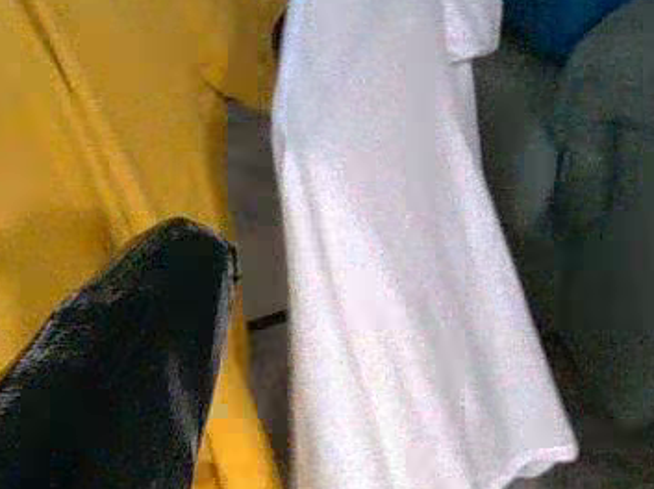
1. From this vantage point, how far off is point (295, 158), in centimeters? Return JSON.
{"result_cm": 46.3}
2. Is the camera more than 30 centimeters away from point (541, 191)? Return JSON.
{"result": true}
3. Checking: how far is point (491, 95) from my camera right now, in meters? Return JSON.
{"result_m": 0.718}
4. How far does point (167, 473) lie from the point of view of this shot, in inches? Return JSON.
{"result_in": 3.1}
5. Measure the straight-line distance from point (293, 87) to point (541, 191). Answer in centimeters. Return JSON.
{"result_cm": 35.7}
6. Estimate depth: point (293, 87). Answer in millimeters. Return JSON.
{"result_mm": 461}
